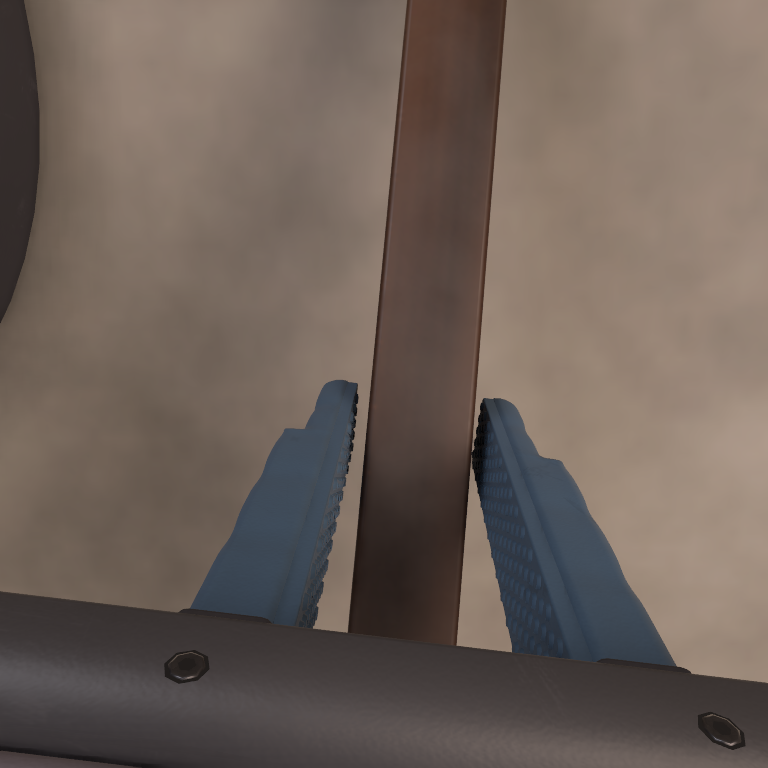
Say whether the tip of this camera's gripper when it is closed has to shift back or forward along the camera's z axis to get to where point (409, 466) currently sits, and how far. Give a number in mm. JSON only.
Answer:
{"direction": "back", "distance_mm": 35}

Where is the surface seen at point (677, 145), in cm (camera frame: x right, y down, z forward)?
(14.3, -11.6, 30.3)

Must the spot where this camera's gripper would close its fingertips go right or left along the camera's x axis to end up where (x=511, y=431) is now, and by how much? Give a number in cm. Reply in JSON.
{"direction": "right", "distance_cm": 2.5}

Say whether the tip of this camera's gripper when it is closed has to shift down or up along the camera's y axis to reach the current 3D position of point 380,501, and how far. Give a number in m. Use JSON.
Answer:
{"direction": "down", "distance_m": 0.019}

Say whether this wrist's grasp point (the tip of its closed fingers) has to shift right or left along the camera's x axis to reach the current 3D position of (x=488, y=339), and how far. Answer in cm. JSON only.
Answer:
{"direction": "right", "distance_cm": 4.5}

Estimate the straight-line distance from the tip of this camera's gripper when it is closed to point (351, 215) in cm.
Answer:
15.1

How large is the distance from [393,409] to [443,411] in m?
0.014

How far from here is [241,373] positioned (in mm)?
343

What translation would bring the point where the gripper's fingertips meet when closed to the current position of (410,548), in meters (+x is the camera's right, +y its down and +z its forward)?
(-0.003, 0.032, -0.037)

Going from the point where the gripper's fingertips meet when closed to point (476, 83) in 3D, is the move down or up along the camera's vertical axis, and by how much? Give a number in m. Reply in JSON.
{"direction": "up", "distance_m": 0.101}

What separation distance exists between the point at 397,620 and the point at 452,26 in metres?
0.172

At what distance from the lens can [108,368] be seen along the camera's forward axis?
0.345 m

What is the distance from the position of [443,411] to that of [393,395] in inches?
0.58

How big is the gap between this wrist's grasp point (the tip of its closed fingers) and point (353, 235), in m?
0.147

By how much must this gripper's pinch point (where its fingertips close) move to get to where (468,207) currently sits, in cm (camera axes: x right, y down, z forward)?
(1.4, -6.4, -2.8)

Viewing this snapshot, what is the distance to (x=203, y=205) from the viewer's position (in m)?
0.319

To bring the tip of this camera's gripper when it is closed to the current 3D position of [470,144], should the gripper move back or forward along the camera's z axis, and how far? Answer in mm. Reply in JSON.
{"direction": "back", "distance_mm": 26}

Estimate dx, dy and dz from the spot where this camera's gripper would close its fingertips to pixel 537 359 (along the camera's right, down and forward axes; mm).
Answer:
(72, -26, 127)

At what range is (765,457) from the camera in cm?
34.6

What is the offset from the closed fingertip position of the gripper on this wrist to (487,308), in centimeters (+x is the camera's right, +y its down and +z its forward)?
(4.4, -5.3, 12.1)
